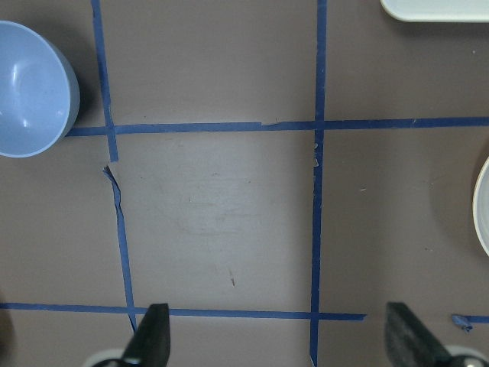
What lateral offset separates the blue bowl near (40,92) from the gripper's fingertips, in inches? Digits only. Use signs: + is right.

-9.8

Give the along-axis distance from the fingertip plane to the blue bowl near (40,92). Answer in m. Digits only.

0.256

